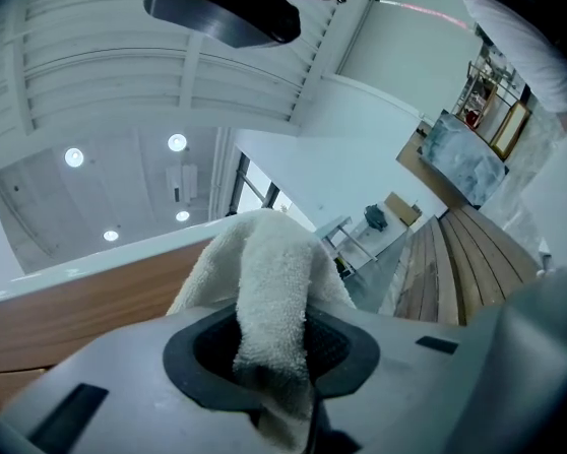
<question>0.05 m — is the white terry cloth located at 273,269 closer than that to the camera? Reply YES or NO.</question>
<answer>NO</answer>
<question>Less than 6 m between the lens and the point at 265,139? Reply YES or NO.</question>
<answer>YES</answer>
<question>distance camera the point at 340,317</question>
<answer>About 0.078 m</answer>
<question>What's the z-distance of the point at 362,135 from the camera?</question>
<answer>About 2.021 m</answer>
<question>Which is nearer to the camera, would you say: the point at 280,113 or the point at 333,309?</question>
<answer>The point at 333,309</answer>
